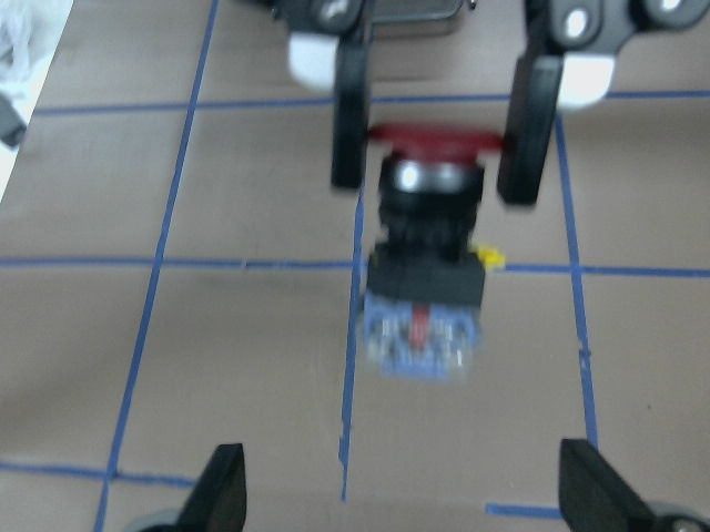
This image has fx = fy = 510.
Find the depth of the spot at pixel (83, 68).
74.5 centimetres.
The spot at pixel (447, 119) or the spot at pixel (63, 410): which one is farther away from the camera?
The spot at pixel (447, 119) is the farther one.
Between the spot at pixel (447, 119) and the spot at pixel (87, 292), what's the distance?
It's about 48.6 centimetres.
